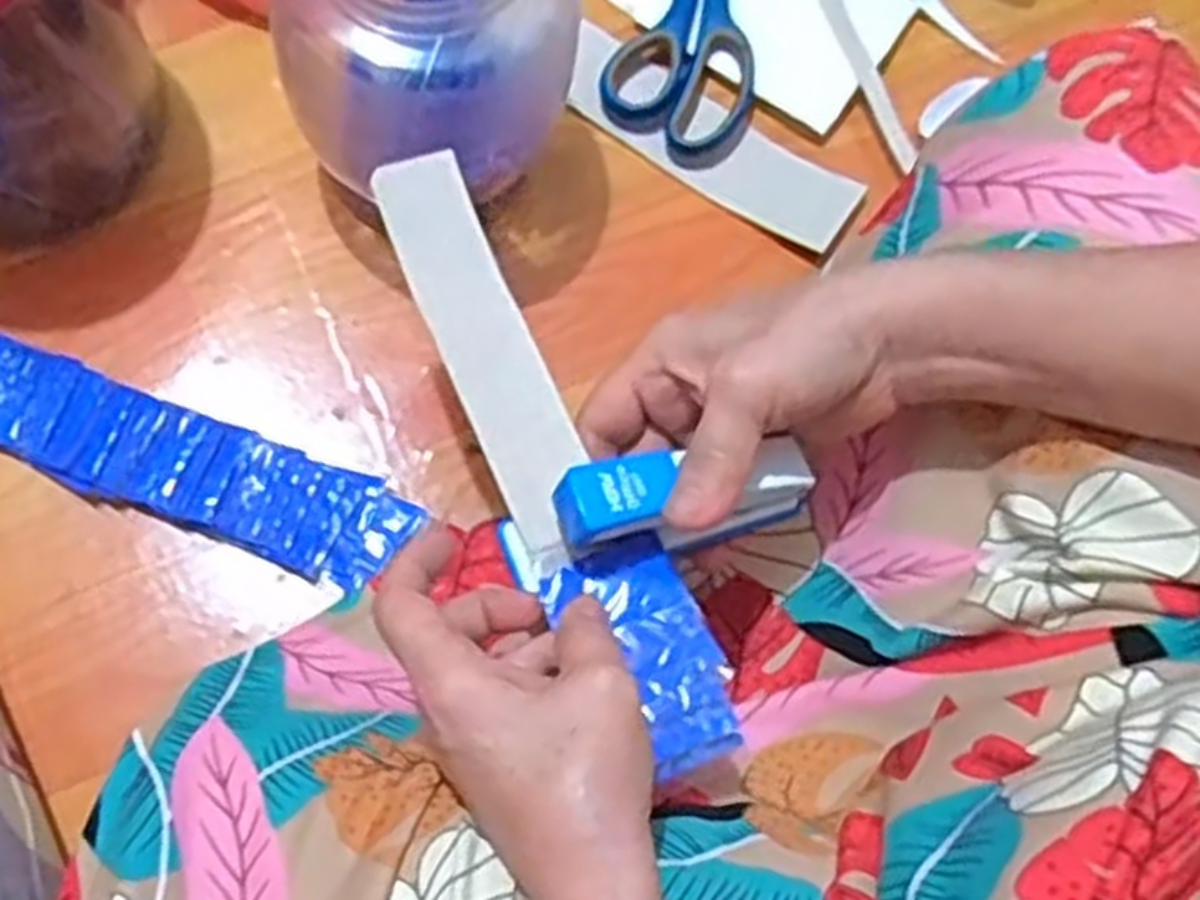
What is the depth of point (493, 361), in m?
0.435
